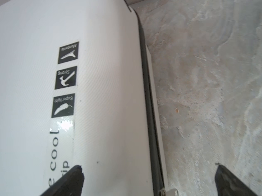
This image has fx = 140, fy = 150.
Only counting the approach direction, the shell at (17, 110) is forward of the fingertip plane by 77 mm.
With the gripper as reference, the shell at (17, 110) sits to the left.
